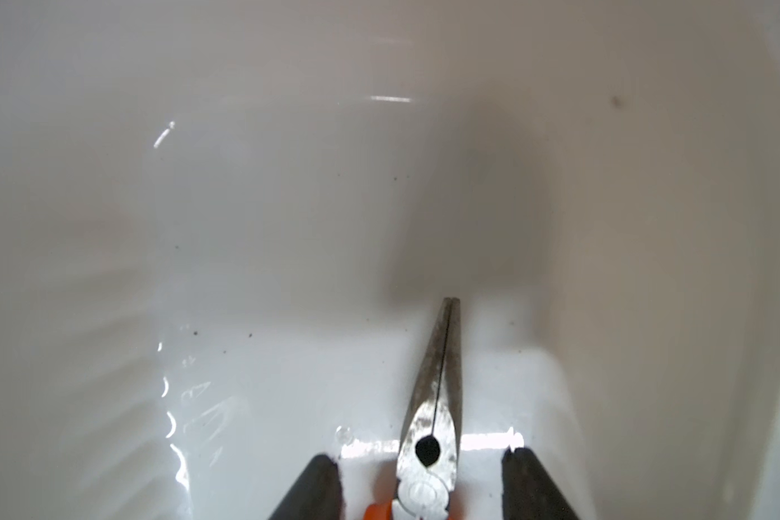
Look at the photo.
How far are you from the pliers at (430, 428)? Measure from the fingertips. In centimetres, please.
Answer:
That's about 1.8 centimetres.
